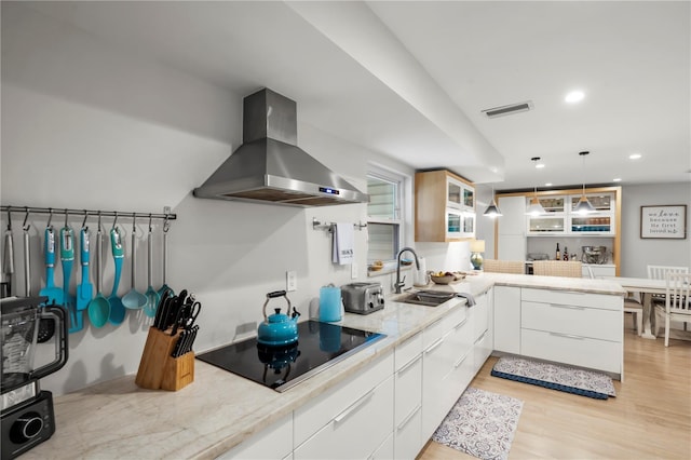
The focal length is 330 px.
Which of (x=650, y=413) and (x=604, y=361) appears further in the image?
(x=604, y=361)

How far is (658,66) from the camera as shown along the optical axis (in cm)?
197

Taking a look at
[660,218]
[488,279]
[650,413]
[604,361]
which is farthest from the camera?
[660,218]

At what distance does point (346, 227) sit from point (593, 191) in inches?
239

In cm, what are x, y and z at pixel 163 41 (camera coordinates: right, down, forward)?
(-66, -69, 121)

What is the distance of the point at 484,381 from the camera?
2969mm

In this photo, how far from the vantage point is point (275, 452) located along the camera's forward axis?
1.01 meters

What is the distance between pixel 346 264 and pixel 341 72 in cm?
128

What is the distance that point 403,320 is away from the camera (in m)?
1.98

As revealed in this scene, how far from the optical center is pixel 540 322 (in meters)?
3.29

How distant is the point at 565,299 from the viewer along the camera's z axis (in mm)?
3174

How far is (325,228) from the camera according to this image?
7.24 feet

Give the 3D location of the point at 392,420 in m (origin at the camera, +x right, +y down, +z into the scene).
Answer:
(0.23, 0.93, 1.62)

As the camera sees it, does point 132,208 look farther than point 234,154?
No

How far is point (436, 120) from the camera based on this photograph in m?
2.15

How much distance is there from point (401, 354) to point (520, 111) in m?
2.16

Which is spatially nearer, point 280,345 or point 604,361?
point 280,345

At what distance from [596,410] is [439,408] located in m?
1.33

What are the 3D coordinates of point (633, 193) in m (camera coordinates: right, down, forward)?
(5.49, -0.69, 6.32)

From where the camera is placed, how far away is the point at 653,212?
6.12 metres

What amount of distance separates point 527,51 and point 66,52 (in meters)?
2.10

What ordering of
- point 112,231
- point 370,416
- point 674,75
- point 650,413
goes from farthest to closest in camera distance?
point 650,413, point 674,75, point 370,416, point 112,231

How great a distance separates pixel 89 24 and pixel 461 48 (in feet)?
5.48
